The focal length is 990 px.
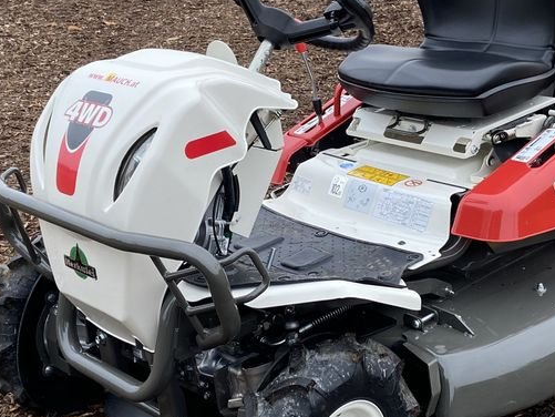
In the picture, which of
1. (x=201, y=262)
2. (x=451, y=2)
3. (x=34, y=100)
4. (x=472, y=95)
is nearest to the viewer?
(x=201, y=262)

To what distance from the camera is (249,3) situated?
3.19 meters

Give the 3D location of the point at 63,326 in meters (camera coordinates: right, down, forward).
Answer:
(-0.65, 0.36, 3.03)

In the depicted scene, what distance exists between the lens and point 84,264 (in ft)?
8.90

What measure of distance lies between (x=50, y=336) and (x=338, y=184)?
122 centimetres

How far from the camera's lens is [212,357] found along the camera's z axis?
292cm

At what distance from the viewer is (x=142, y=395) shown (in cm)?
268

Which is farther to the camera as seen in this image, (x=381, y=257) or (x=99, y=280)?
(x=381, y=257)

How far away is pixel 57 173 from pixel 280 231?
3.74 ft

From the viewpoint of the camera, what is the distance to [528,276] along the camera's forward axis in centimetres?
369

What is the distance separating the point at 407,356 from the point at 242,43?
19.7ft

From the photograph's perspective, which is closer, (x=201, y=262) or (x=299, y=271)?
(x=201, y=262)

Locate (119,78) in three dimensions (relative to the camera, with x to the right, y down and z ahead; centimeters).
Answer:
(-43, -35, 269)

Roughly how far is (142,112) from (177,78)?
146 millimetres

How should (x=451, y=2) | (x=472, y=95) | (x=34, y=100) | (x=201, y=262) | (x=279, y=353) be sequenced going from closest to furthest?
(x=201, y=262) < (x=279, y=353) < (x=472, y=95) < (x=451, y=2) < (x=34, y=100)

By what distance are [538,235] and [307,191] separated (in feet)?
2.96

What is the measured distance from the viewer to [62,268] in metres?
2.81

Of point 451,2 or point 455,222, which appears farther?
point 451,2

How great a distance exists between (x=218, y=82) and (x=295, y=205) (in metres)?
1.21

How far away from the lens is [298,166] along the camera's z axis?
4.00 metres

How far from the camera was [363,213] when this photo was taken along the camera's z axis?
3683 millimetres

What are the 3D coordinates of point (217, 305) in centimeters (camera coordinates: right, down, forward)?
(-15, 24, 246)

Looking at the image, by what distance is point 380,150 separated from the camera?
3953 millimetres
